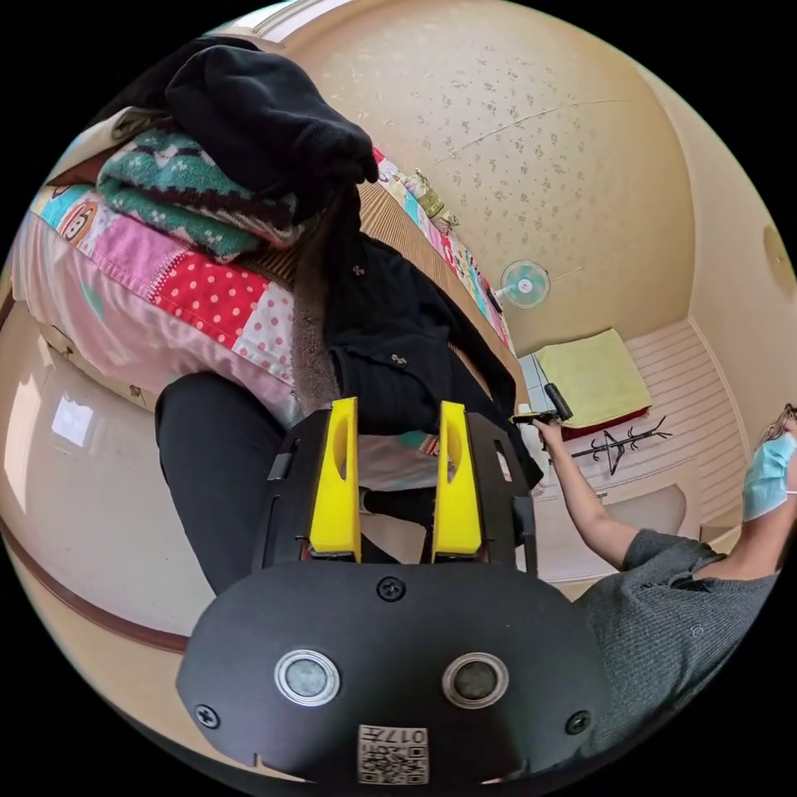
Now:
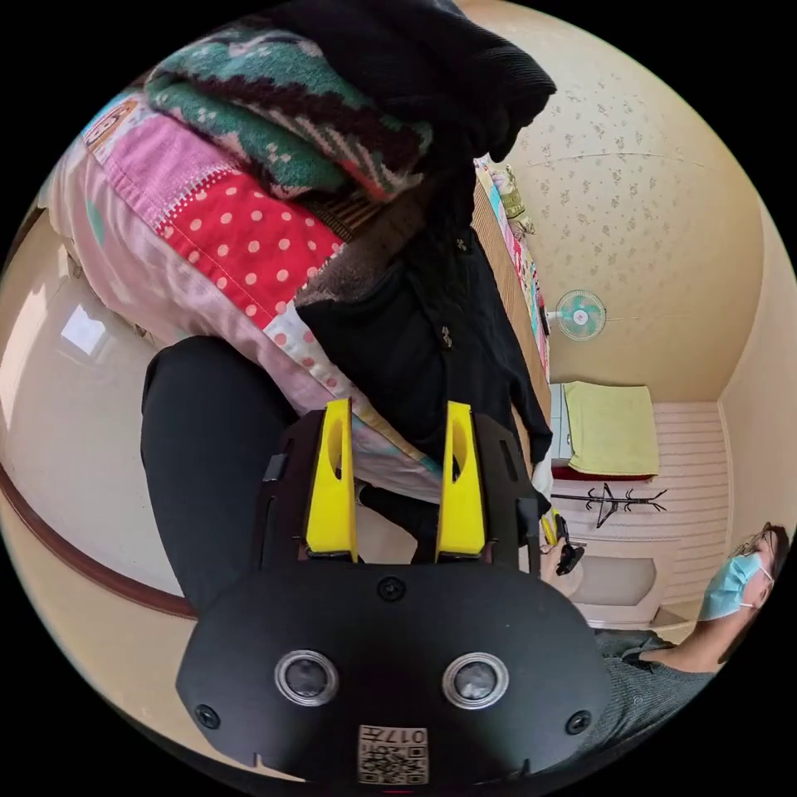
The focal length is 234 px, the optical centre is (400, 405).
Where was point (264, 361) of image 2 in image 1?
[237, 373]
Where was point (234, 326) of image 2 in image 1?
[213, 352]
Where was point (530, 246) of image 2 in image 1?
[459, 236]
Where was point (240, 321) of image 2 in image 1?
[216, 348]
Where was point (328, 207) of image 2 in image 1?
[255, 260]
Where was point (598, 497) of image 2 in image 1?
[602, 446]
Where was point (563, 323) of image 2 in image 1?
[511, 296]
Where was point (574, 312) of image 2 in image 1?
[518, 283]
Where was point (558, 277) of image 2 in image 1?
[494, 257]
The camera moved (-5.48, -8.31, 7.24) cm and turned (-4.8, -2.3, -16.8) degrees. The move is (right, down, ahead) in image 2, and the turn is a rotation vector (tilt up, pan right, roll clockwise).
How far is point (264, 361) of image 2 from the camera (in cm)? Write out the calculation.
In image 1: (237, 373)
Lens distortion: too large to triangulate
Depth by eye ≈ 19.6 cm
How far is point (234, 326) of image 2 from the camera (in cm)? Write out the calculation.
In image 1: (213, 352)
Lens distortion: too large to triangulate
Depth by eye ≈ 16.2 cm
